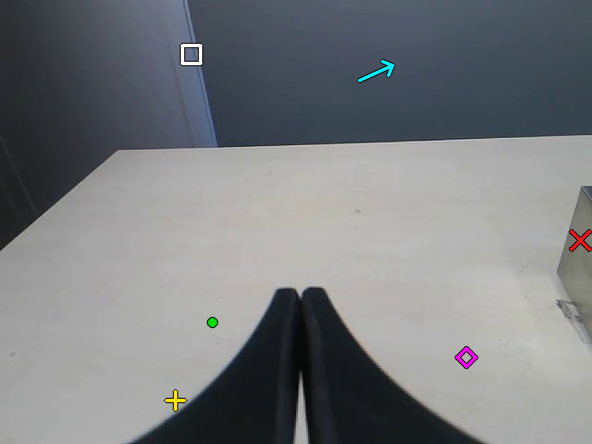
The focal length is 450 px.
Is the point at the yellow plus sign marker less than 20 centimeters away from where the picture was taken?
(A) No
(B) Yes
A

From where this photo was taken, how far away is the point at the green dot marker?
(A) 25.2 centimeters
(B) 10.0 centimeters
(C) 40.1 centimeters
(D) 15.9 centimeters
C

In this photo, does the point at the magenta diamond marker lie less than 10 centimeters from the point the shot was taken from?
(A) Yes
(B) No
B

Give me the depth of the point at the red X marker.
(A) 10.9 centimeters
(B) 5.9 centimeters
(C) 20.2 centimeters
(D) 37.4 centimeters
D

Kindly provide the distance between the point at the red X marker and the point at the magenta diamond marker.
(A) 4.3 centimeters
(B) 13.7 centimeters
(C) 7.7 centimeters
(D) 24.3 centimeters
B

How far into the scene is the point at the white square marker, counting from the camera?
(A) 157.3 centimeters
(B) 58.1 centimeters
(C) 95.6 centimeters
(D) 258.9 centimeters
C

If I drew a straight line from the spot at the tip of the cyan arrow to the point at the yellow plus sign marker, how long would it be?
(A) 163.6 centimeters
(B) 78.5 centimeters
B

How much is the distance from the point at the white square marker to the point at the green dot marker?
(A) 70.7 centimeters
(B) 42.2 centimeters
A

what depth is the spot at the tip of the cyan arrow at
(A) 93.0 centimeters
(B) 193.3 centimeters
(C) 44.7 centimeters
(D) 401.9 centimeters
A

